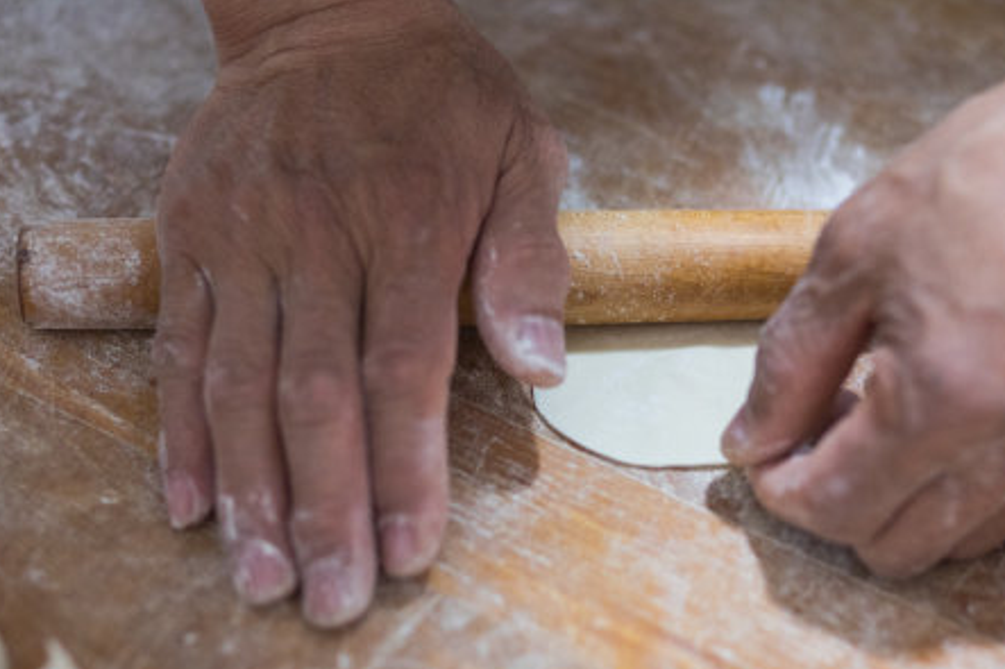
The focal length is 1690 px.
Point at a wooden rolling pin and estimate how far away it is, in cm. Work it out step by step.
Pixel: (595, 246)
Endpoints: (23, 280), (806, 259)
Size in the image = √((806 - 23)² + (280 - 259)²) = 783 px
Actual size ≈ 19.5 cm
Distance = focal length · actual size / size in the image = 1690 · 19.5 / 783 = 42.1 cm
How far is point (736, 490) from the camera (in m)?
0.393
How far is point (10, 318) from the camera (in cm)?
42.3
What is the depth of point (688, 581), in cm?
37.5
